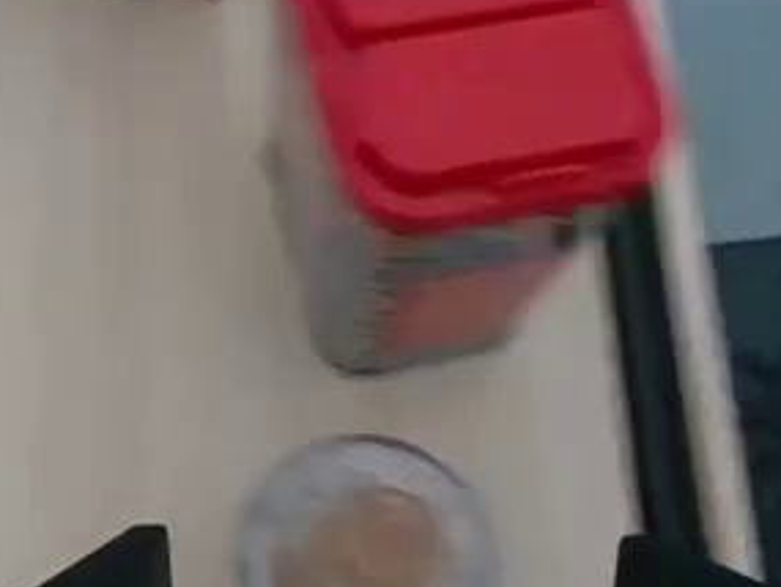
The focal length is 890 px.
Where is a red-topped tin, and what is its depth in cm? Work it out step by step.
Pixel: (469, 42)
Edge pixels: (311, 82), (639, 35)
Apparent size = sqrt((639 - 311)^2 + (82 - 35)^2) = 331 px
Real size: about 4.6 cm
Depth = focal length * real size / apparent size = 890 * 4.6 / 331 = 12.4 cm
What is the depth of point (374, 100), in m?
0.12
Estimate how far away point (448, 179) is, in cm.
11.6
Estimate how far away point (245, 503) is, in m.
0.19
